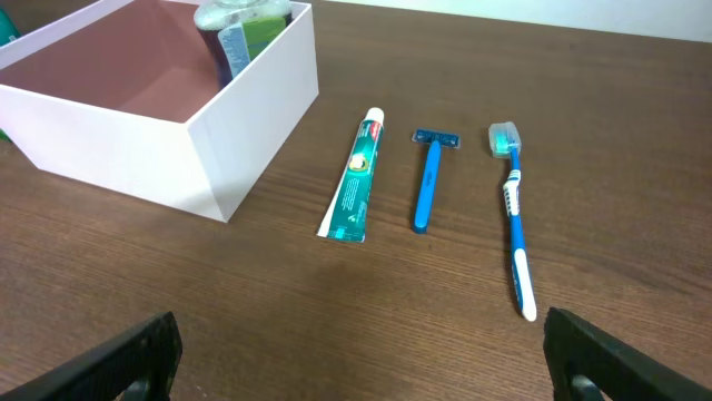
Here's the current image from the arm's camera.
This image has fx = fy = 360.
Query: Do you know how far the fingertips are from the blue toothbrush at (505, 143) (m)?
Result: I'd put it at 0.281 m.
